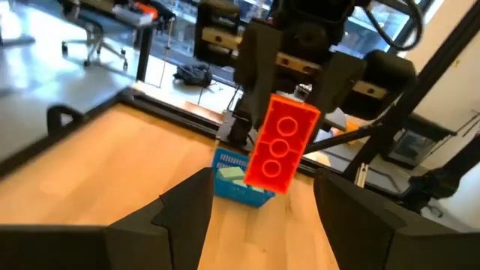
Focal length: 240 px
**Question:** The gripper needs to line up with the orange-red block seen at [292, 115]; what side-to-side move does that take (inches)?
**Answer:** 0.8in right

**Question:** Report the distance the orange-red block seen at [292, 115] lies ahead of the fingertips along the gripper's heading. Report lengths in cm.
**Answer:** Around 4.4cm

